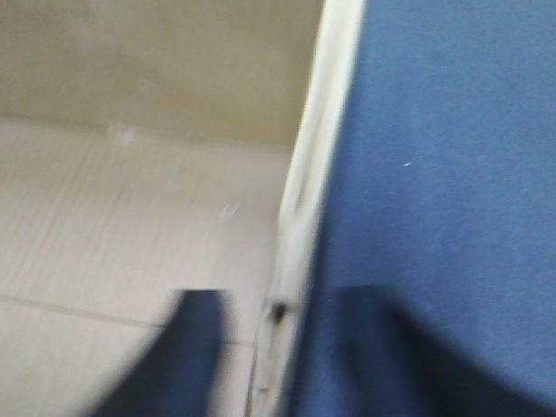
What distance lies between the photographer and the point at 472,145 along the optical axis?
0.382 m

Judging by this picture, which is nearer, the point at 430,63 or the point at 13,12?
the point at 13,12

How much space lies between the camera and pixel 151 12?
248mm

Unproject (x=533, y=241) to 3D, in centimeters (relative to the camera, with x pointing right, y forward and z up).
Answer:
(19.5, 34.4, -2.5)

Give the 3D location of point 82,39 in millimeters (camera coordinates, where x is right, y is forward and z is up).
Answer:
(-122, 275, 105)

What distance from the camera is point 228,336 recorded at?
0.954ft

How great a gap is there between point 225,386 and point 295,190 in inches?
7.17

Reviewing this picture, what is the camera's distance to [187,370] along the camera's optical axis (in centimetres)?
8.0

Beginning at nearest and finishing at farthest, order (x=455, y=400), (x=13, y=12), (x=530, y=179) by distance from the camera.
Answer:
(x=455, y=400) → (x=13, y=12) → (x=530, y=179)

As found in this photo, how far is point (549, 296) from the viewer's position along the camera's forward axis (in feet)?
1.071

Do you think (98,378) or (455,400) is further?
(98,378)

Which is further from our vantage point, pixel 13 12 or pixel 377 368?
pixel 13 12

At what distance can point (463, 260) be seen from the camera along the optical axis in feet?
1.113

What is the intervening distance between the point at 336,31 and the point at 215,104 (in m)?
0.193

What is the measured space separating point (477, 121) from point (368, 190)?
0.120 metres

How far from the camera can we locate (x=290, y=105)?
308 millimetres

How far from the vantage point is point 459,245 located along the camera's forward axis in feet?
1.129

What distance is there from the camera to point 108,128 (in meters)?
0.368

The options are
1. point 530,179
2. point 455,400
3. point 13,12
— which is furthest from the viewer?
point 530,179

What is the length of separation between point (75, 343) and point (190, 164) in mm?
152

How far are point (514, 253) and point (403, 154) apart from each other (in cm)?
11.5

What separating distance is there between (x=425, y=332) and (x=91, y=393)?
0.819ft

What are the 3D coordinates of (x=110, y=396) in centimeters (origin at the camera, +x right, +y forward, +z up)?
(-2.7, 7.4, -3.1)
